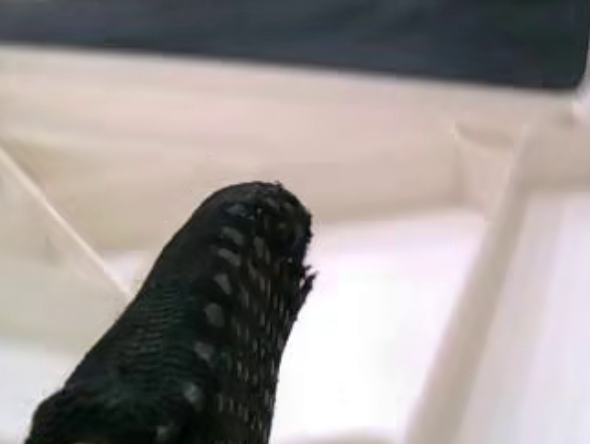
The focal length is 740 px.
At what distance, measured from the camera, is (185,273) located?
0.247 feet

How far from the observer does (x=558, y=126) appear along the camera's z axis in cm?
34.8

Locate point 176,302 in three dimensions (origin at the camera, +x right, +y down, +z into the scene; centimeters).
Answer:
(-1.1, 0.7, 7.1)

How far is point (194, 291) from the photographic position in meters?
0.072

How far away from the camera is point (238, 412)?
71 millimetres

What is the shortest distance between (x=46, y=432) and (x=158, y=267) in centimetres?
2.1

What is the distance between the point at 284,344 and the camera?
0.303 ft

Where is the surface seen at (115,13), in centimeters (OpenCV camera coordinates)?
(-19.1, -22.7, 81.9)

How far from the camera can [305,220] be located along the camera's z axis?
106 mm

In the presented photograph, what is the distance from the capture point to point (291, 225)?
0.098 m

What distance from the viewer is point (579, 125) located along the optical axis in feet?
1.138

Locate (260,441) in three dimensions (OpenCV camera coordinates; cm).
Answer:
(-0.3, 2.2, 7.7)

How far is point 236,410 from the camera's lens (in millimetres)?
70
